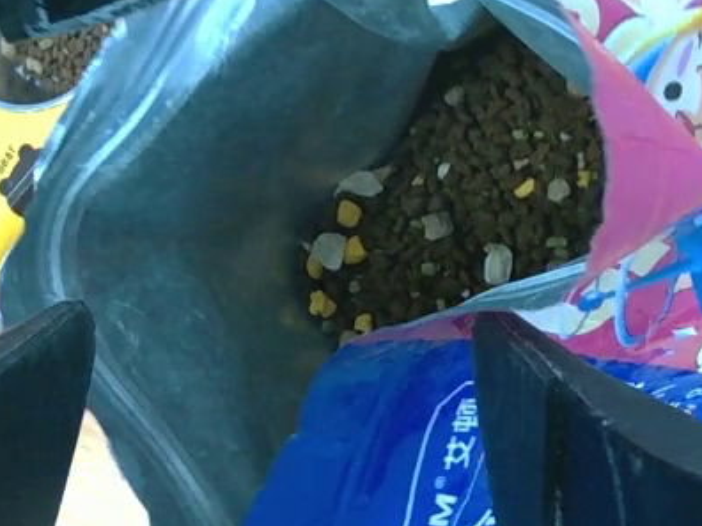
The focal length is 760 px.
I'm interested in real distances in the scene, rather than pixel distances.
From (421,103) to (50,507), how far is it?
226mm

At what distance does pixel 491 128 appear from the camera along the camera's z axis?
1.001ft

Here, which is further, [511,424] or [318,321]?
[318,321]

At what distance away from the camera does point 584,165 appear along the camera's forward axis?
0.301 meters

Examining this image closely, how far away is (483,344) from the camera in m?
0.136

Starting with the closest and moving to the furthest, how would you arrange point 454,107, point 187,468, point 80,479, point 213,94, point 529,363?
point 529,363 → point 213,94 → point 187,468 → point 454,107 → point 80,479

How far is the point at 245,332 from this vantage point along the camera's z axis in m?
0.266

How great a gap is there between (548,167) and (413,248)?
6.1cm

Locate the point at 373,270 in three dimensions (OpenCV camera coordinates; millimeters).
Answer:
(9, 3, 315)

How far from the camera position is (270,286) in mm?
291

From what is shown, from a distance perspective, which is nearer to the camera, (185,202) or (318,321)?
(185,202)

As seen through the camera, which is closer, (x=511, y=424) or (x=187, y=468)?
(x=511, y=424)

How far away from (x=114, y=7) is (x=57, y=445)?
0.304 ft

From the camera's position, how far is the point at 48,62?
488 millimetres

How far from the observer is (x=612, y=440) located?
81mm

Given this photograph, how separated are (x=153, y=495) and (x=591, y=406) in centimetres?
15.8

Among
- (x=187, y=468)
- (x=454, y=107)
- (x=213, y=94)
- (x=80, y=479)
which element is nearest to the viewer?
(x=213, y=94)

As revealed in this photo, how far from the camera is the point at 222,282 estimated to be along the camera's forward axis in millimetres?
260

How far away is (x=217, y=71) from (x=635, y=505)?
0.504ft

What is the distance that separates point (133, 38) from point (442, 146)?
0.157 meters

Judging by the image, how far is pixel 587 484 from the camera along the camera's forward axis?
85mm

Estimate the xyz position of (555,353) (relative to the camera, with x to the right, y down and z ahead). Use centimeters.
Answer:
(3.0, 1.3, 11.3)

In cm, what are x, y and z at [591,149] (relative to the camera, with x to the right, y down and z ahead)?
(9.3, -4.4, 30.0)
